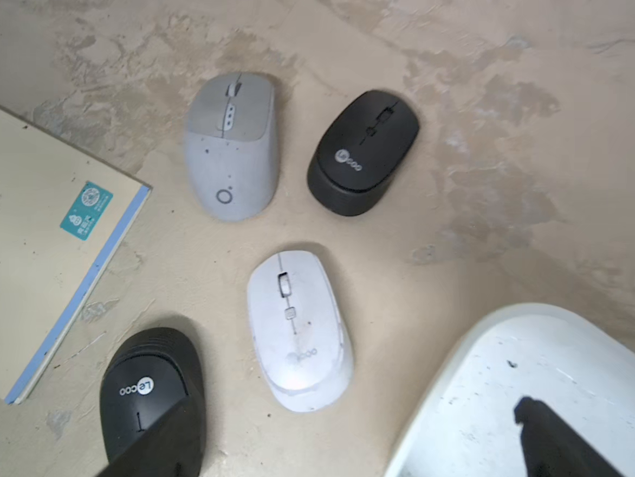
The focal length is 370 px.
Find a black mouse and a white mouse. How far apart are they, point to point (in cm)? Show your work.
Black mouse: at (367, 141), depth ≈ 26.9 cm
White mouse: at (302, 344), depth ≈ 23.3 cm
Difference in the image plane ≈ 13.4 cm
Depth difference = 26.9 - 23.3 = 3.6 cm
Straight-line distance = sqrt(difference in the image plane^2 + depth difference^2) = sqrt(13.4^2 + 3.6^2) = 13.9 cm
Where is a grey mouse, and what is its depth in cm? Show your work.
Position in the image: (230, 122)
Edge pixels: (227, 74), (235, 220)
Span in pixels = sqrt((235 - 227)^2 + (220 - 74)^2) = 146 px
True span ≈ 10.6 cm
Distance = focal length * true span / span in pixels = 370 * 10.6 / 146 = 26.9 cm
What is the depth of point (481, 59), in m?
0.315
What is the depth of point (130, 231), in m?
0.284
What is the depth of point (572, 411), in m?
0.248
